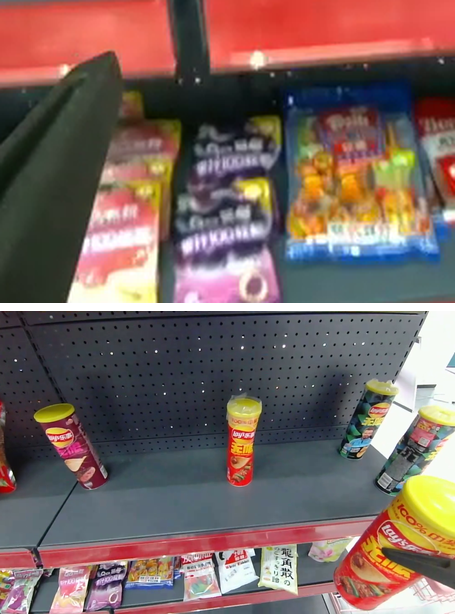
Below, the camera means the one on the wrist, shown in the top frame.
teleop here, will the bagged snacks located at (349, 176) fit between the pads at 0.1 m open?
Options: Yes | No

No

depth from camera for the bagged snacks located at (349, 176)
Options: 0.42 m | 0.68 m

0.68 m

